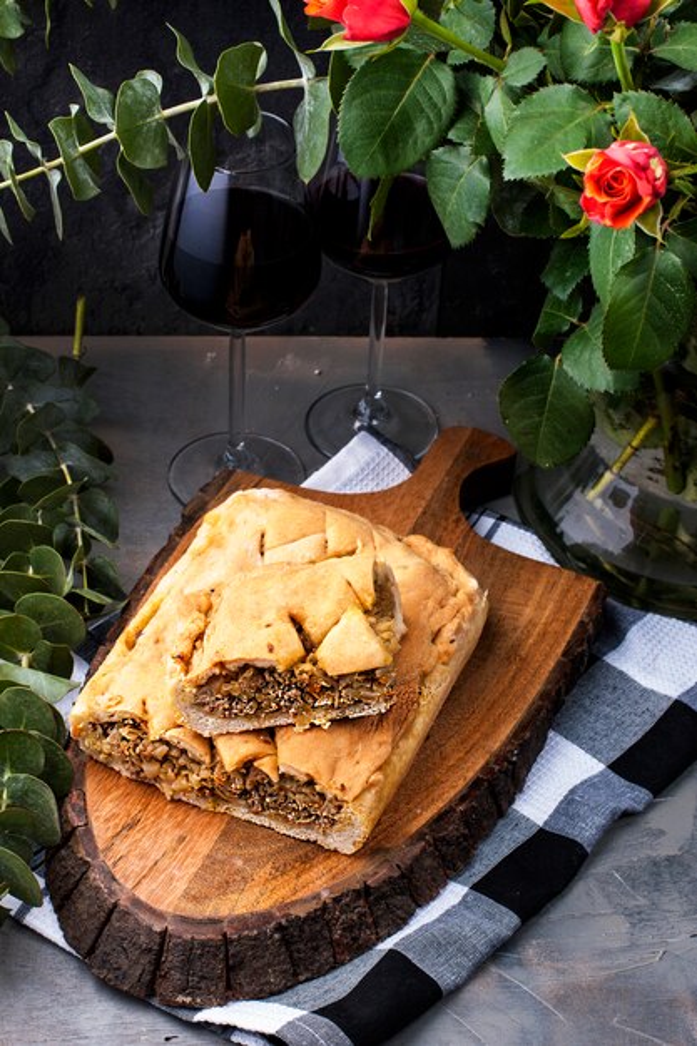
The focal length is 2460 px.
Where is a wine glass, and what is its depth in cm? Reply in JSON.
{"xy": [241, 279], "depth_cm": 128.1}
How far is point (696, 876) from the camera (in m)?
1.208
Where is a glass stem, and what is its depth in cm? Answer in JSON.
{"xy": [375, 361], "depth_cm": 145.0}
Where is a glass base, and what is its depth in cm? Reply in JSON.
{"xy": [241, 458], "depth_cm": 142.7}
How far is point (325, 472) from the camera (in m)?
1.395
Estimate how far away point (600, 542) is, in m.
1.337
